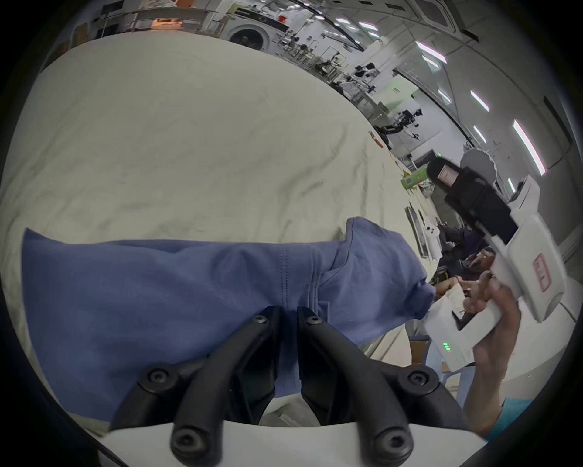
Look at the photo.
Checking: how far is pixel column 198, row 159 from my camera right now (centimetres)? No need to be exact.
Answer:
13 centimetres
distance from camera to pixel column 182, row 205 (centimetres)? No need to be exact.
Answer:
11 centimetres
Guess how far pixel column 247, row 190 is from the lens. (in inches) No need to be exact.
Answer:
6 inches
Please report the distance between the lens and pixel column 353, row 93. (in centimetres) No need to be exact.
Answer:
379 centimetres
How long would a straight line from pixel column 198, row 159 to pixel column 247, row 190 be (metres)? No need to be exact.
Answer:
0.06 metres
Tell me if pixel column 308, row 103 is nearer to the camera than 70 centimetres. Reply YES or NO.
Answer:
YES
